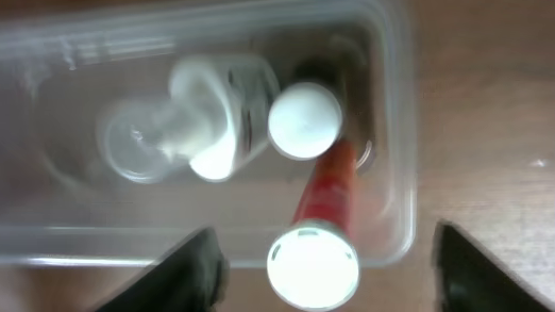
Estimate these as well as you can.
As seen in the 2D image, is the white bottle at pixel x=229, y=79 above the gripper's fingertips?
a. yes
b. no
a.

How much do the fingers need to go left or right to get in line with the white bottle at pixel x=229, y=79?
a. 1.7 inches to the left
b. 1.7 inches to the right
a.

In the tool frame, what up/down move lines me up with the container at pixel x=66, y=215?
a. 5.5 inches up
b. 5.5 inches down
b.

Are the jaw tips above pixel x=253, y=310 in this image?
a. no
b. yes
b.

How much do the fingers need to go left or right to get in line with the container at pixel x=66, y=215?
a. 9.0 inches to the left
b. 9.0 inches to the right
a.

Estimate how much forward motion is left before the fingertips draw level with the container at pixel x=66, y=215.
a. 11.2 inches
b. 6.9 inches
b.

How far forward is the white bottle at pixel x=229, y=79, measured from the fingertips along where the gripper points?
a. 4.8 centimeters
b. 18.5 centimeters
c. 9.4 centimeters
c.

